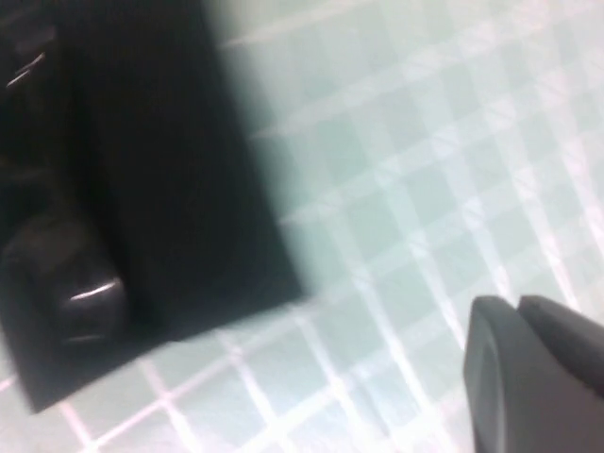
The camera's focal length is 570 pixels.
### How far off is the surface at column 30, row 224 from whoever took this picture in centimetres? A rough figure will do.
27 cm

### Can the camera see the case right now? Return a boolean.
true

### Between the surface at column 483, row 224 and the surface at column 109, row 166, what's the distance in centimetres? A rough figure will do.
22 cm

